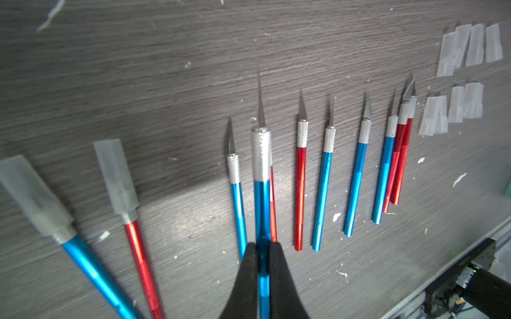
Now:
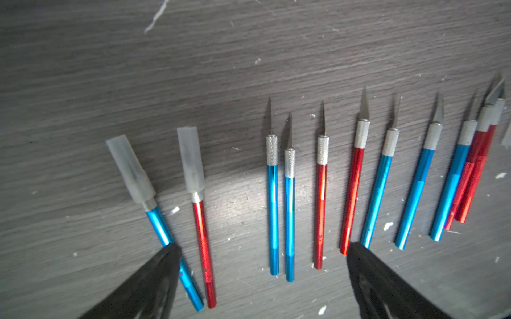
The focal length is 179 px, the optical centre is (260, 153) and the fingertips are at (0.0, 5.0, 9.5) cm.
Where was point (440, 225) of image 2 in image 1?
[379, 209]
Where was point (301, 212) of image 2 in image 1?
[253, 216]
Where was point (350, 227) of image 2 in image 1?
[301, 223]
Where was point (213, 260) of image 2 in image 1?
[158, 283]
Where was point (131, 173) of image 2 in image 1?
[32, 200]
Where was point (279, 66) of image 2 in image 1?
[212, 70]
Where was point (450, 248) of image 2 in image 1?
[389, 228]
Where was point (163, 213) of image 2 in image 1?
[87, 242]
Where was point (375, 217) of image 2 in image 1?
[323, 210]
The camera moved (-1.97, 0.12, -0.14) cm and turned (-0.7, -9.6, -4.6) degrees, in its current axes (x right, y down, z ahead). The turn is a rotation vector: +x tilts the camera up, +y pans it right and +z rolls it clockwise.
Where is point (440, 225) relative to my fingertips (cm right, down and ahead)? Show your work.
Same point in image 1: (379, 209)
Lens distortion: small
With the camera's turn undone = (379, 209) rotated by (0.7, 9.6, 4.6) degrees = (422, 226)
Parallax in x = 422 - 440 = -18 px
Pixels from centre = 422 - 260 = 162 px
Depth = (focal length · move right - pixels from centre · move ahead) / parallax = (179 · (-1.97) - 162 · (-0.14)) / (-18) = (-352.63 - (-22.68)) / (-18) = -329.95 / (-18) = 18.3 cm
Right of the camera ≈ 18.4 cm
Down from the camera ≈ 6.9 cm
From the fingertips = (right, down, depth) - fingertips = (18.4, 6.9, 18.3) - (0.0, 5.0, 9.5) = (18.4, 1.9, 8.8) cm
Between the fingers? no
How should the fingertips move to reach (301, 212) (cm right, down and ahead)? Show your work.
Same point in image 1: (253, 216)
Lens distortion: small
With the camera's turn undone = (253, 216) rotated by (0.7, 9.6, 4.6) degrees = (278, 214)
Parallax in x = 278 - 301 = -23 px
Pixels from centre = 278 - 260 = 18 px
Depth = (focal length · move right - pixels from centre · move ahead) / parallax = (179 · (-1.97) - 18 · (-0.14)) / (-23) = (-352.63 - (-2.52)) / (-23) = -350.11 / (-23) = 15.2 cm
Right of the camera ≈ 3.5 cm
Down from the camera ≈ 4.7 cm
From the fingertips = (right, down, depth) - fingertips = (3.5, 4.7, 15.2) - (0.0, 5.0, 9.5) = (3.5, -0.3, 5.7) cm
Between the fingers? no
